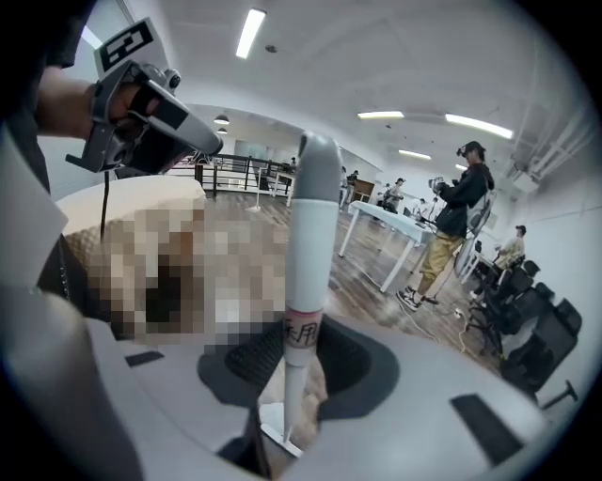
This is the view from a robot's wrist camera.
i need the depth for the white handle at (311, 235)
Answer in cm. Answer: 7.4cm
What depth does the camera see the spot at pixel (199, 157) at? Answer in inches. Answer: 83.4in
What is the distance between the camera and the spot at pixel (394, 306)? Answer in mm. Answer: 1201mm
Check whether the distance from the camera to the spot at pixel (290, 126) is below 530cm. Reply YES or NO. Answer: YES
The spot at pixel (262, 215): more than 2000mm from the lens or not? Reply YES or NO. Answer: YES
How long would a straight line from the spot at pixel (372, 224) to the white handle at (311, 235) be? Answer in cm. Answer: 477.1cm
